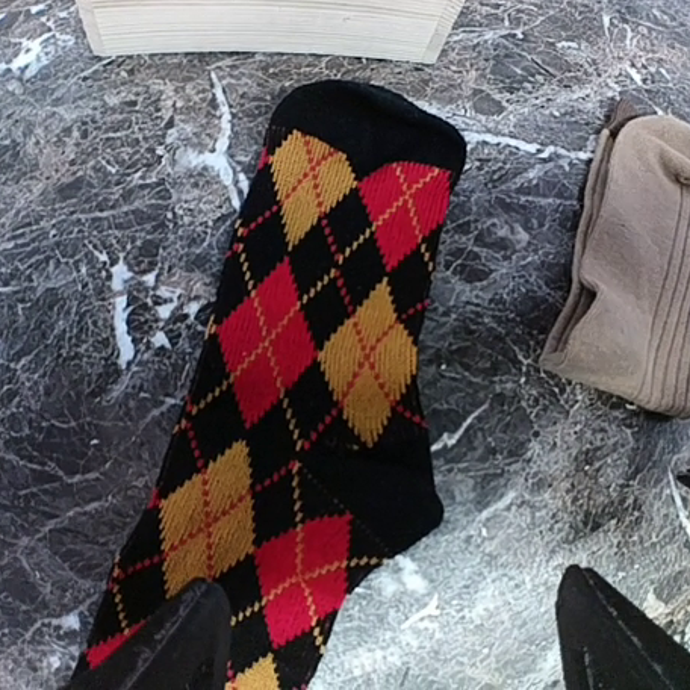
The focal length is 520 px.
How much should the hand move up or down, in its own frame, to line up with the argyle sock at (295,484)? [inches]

1.0 inches down

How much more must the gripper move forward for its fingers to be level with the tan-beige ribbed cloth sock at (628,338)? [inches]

4.4 inches

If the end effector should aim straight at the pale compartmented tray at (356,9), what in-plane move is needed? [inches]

0.5 inches to the left, 5.1 inches up

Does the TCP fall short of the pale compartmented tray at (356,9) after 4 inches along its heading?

yep

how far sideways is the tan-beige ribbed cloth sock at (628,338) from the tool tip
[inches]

3.8 inches to the right

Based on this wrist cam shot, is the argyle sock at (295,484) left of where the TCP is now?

yep

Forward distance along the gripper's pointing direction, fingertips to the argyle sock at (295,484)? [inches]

2.5 inches

